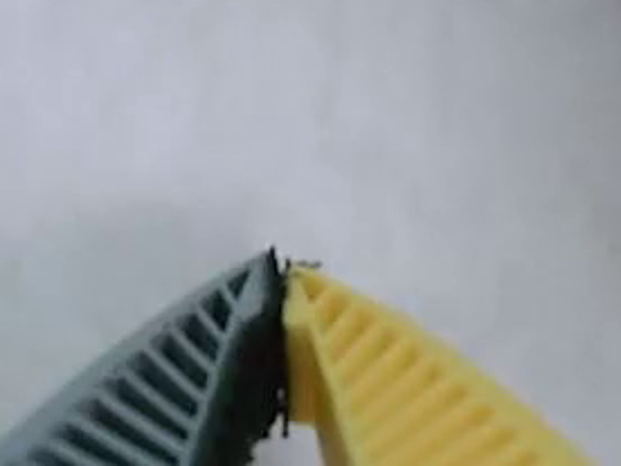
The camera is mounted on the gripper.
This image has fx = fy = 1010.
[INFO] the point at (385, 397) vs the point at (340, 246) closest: The point at (385, 397).
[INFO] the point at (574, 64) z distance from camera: 14 cm.
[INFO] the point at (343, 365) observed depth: 11 cm.
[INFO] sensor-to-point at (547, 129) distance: 14 cm.
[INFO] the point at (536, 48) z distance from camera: 14 cm.
